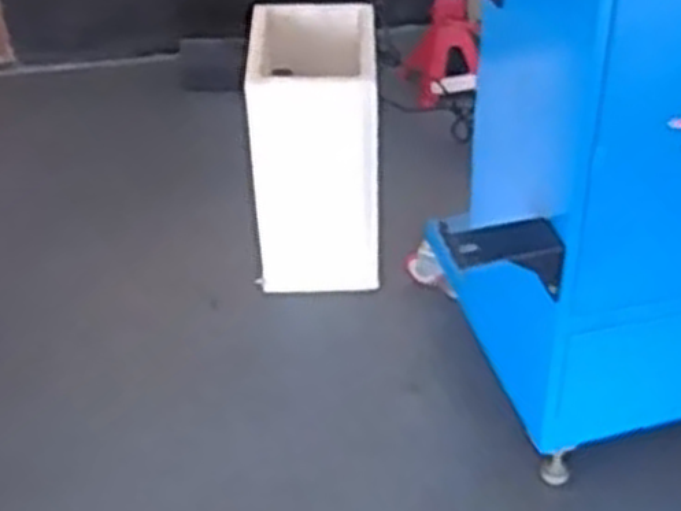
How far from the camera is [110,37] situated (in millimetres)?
2857

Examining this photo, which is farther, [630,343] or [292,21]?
[292,21]

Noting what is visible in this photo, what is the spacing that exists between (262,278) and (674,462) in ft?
2.78

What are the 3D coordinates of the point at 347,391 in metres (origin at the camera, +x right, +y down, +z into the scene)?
(0.014, 0.238, 1.933)

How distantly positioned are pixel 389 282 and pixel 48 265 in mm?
692

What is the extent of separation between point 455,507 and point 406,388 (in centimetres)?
25.5

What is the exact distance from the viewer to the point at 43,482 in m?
1.77

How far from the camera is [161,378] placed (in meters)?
2.01

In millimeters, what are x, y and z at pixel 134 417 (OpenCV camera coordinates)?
(-339, 271, 1898)

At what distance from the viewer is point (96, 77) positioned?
9.252 ft

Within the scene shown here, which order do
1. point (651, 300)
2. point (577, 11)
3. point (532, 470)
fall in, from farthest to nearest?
point (532, 470), point (651, 300), point (577, 11)

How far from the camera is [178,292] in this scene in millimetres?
2154

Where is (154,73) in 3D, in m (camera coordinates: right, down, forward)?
(-0.448, -0.445, 2.763)

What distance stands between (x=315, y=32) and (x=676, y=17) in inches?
36.42

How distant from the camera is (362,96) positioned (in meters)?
1.87

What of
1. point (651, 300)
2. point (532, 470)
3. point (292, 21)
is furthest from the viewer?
point (292, 21)

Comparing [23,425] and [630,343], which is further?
[23,425]

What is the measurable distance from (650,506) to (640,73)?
739mm

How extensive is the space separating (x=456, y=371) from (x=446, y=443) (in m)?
0.14

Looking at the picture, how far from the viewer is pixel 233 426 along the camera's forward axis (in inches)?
76.36

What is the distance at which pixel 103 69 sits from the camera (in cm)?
282.0

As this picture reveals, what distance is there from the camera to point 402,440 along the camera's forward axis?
1854 mm

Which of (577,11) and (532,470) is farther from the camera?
(532,470)
